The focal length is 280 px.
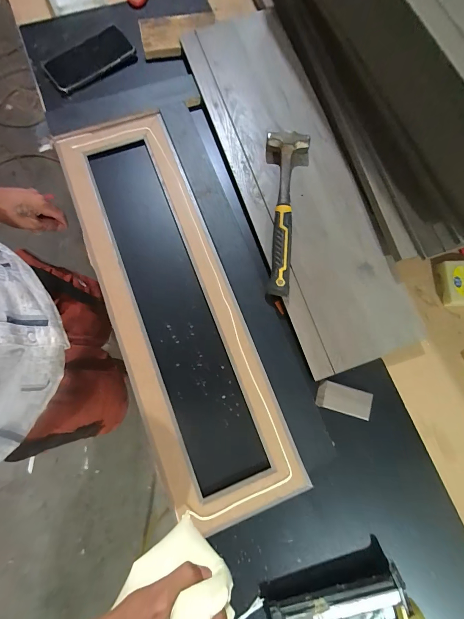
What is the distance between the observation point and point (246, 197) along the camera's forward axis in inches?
19.04

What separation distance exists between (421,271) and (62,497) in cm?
145.4

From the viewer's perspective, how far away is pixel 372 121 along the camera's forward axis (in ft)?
1.677

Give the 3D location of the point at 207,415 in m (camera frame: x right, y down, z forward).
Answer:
(-0.037, 0.162, 0.432)

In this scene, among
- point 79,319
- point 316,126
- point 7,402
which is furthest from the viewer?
point 79,319

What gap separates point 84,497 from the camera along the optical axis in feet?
3.738

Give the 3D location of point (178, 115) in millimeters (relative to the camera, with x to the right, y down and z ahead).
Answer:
(-97, -350, 513)

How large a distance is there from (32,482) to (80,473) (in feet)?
0.647

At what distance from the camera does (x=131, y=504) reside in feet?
3.648

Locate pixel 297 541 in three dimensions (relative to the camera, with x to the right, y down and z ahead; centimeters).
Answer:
(9.2, 32.4, 39.7)

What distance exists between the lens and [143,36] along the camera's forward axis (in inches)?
21.03

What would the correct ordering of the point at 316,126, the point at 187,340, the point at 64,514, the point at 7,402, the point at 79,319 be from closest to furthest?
the point at 7,402 < the point at 187,340 < the point at 316,126 < the point at 79,319 < the point at 64,514

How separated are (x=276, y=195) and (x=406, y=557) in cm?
57.6

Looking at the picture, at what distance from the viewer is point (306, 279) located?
456mm

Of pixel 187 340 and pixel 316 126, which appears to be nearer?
pixel 187 340

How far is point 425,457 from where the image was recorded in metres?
0.432

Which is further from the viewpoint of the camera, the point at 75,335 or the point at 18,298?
the point at 75,335

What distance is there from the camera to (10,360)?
318 millimetres

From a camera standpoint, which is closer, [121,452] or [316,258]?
[316,258]

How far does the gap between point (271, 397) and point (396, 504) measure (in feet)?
0.780

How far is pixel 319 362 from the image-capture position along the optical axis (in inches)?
17.31

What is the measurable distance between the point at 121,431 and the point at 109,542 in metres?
0.397

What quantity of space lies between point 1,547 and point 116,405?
0.996 meters
